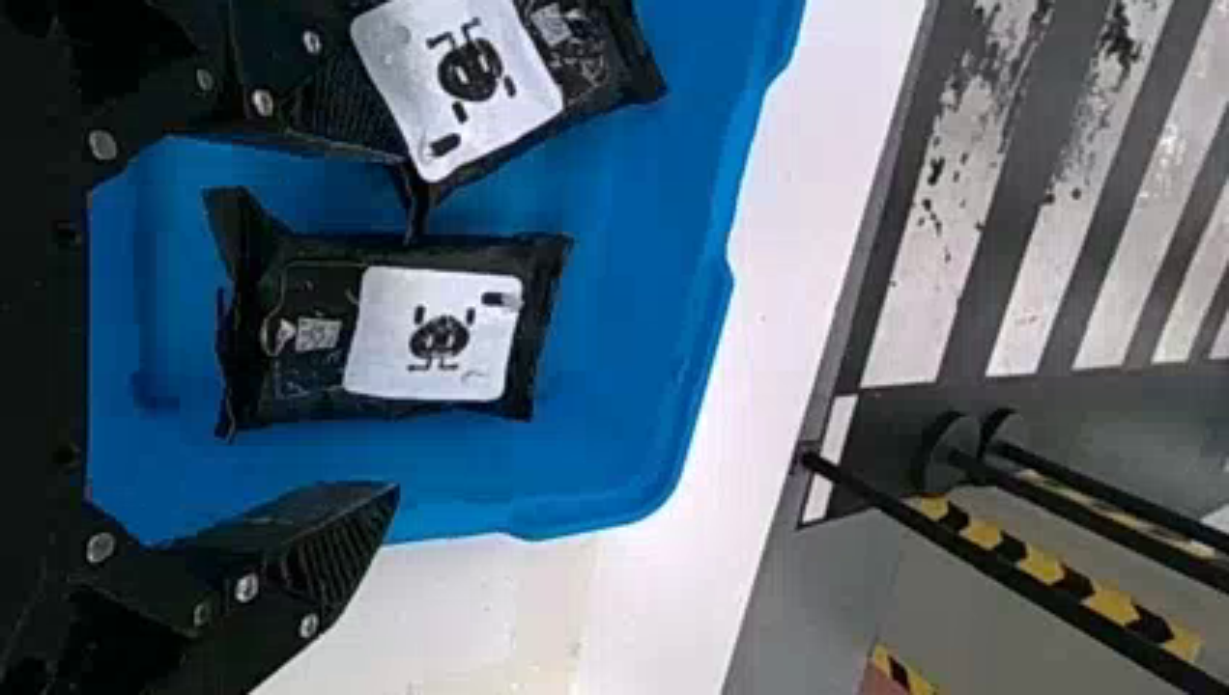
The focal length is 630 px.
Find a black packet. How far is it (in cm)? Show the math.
Pixel: (381, 328)
Endpoints: (221, 312), (551, 295)
Apparent span = √((551 - 221)² + (312 - 295)²) = 330 px
True span ≈ 12.3 cm
Depth = focal length · true span / apparent span = 630 · 12.3 / 330 = 23.5 cm
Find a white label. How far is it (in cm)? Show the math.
Pixel: (436, 317)
Endpoints: (359, 330), (512, 342)
Apparent span = √((512 - 359)² + (342 - 330)²) = 153 px
True span ≈ 6.3 cm
Depth = focal length · true span / apparent span = 630 · 6.3 / 153 = 25.9 cm
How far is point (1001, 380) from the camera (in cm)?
231.8
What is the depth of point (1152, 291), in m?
2.859
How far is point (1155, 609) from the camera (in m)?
1.789
